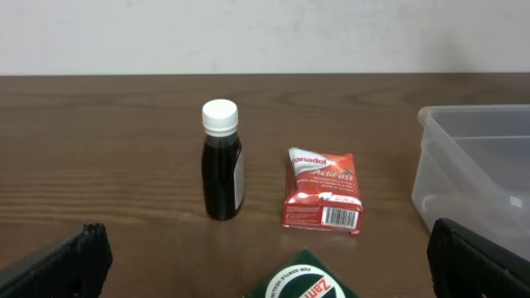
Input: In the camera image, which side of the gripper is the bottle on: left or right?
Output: left
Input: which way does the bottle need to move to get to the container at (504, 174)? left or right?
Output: right
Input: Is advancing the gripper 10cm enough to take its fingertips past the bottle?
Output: no
